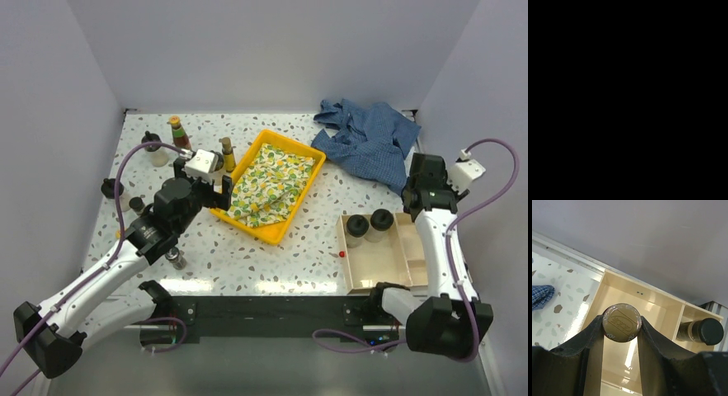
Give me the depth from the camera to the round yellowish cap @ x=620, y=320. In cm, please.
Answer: Roughly 12 cm.
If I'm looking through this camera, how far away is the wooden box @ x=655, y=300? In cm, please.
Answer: Its depth is about 33 cm.
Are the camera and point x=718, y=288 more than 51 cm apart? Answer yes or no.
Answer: no
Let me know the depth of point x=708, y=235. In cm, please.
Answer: Roughly 20 cm.
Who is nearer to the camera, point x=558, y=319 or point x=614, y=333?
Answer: That would be point x=614, y=333.
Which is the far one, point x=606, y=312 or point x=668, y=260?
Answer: Point x=668, y=260 is deeper.
